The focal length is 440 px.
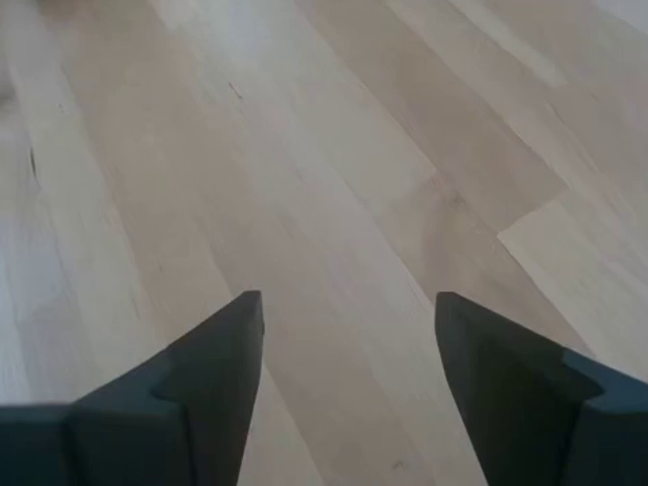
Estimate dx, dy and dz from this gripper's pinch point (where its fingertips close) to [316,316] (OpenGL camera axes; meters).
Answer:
(-0.013, -0.021, -0.125)

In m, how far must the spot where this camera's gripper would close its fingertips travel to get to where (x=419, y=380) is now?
0.12

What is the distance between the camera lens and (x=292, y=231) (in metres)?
0.26

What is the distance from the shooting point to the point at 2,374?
0.27 meters

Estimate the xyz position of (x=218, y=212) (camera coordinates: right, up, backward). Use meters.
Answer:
(-0.066, 0.019, -0.272)

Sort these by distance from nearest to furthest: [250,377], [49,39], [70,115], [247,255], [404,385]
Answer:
[250,377]
[404,385]
[247,255]
[70,115]
[49,39]

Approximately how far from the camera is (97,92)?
13.36 inches

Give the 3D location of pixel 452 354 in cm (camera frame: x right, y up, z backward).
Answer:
(2.9, -2.5, -10.0)

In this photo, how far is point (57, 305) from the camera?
27.8 cm

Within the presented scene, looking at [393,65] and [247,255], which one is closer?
[247,255]

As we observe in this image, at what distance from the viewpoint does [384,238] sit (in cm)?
24.0

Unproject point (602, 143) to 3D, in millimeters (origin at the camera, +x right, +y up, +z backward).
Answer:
(144, 51, -229)

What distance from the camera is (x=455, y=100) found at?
10.19 inches

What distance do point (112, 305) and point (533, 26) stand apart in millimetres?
307

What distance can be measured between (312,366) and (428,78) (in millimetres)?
183

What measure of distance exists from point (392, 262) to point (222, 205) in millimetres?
112

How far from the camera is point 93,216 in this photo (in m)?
0.30

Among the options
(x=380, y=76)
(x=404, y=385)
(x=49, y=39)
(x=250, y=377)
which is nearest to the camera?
(x=250, y=377)

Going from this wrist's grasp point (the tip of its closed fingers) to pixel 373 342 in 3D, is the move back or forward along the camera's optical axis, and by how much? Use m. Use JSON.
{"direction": "forward", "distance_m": 0.113}

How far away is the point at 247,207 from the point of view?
0.881 feet

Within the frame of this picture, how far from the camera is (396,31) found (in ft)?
0.94

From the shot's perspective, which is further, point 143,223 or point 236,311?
point 143,223

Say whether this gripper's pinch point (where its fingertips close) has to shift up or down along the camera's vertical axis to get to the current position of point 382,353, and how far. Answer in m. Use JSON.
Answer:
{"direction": "down", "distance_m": 0.037}

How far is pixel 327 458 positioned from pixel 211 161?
0.19 m

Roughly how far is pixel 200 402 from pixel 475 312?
5.8 cm

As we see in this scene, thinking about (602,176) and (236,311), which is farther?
(602,176)

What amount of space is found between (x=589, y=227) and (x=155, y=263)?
241 mm
